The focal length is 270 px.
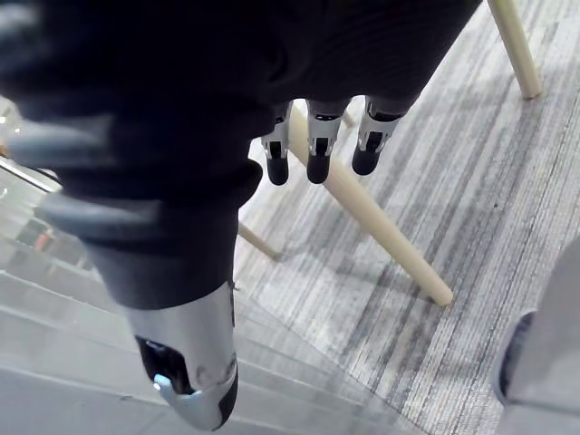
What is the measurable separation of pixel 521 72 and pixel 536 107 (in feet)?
0.188

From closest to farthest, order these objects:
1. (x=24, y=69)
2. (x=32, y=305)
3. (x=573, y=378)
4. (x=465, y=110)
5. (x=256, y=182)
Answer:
1. (x=24, y=69)
2. (x=256, y=182)
3. (x=32, y=305)
4. (x=573, y=378)
5. (x=465, y=110)

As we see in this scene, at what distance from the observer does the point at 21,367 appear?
9.0cm

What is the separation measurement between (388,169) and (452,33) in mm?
508

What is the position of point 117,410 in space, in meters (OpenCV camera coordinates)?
(-0.059, 0.066, 0.097)

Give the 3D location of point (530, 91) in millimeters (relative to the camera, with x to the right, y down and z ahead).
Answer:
(353, -192, 385)

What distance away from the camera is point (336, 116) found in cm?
12.4

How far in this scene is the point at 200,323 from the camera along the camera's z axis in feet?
0.209

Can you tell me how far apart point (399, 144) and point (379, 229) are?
0.362 m

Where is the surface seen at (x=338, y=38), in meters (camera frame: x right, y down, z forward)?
(0.010, -0.034, 0.050)

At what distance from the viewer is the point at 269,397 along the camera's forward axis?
17.3 centimetres

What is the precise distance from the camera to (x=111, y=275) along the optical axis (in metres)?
0.055

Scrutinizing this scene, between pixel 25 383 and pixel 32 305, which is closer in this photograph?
pixel 25 383

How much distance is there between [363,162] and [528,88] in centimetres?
42.2

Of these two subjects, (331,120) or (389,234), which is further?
(389,234)

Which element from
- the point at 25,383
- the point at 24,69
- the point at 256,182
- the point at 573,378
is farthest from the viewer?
the point at 573,378

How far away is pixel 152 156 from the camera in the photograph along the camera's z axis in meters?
0.043

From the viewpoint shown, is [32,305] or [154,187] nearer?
[154,187]

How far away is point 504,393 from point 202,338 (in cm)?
31.2

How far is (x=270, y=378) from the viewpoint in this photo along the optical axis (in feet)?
0.684

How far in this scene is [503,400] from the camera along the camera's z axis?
24.5cm

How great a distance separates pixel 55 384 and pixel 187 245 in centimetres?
8.6

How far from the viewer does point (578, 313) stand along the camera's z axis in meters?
0.237
